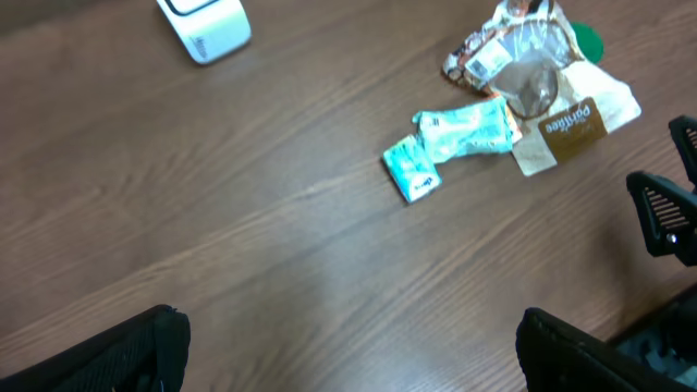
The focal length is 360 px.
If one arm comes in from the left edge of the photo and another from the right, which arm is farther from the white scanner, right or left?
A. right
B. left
A
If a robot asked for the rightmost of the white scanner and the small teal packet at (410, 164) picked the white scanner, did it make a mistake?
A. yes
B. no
A
